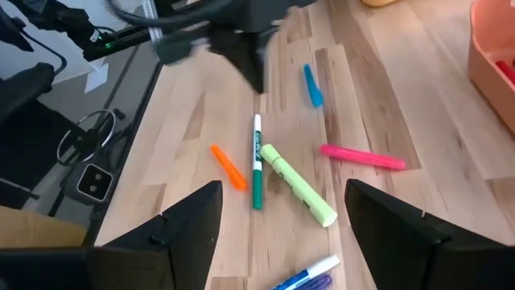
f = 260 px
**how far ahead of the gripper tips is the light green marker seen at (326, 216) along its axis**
11.3 centimetres.

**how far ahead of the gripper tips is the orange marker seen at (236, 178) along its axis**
18.9 centimetres.

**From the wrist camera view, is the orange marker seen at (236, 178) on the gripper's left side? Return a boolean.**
True

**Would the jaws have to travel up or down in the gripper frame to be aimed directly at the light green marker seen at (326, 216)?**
Down.

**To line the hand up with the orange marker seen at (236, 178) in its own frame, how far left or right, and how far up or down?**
Left 4.2 centimetres, then down 9.4 centimetres.

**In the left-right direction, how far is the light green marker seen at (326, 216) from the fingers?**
Right 5.0 centimetres.

